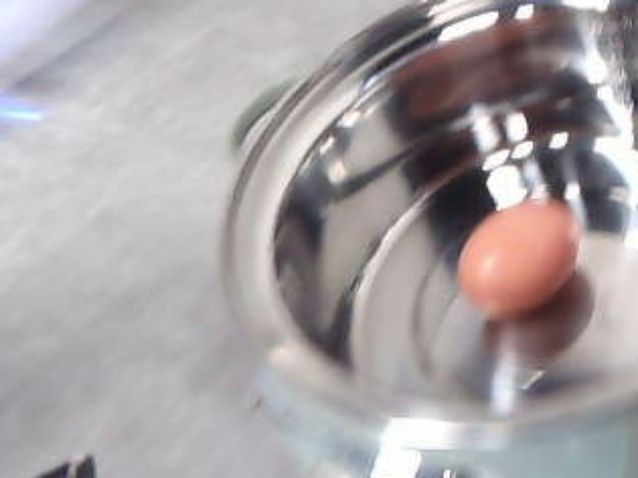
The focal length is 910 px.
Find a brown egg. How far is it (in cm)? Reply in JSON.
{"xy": [519, 256], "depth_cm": 37.9}
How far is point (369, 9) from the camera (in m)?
0.68
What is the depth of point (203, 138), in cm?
64.1
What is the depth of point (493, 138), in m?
0.42
